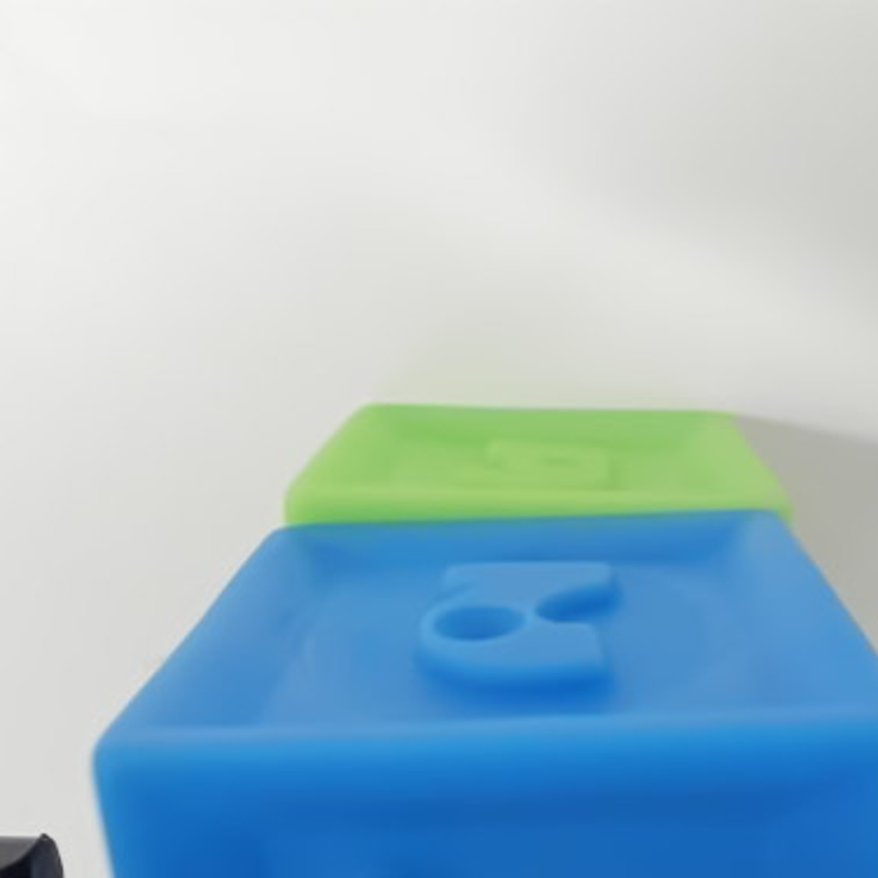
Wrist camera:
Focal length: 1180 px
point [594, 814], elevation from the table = 10.1 cm.
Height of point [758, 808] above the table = 10.1 cm.
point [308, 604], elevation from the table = 7.5 cm.
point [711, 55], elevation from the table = 0.0 cm.
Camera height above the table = 17.1 cm.
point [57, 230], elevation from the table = 0.0 cm.
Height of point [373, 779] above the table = 10.1 cm.
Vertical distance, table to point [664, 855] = 10.0 cm.
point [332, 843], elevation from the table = 10.1 cm.
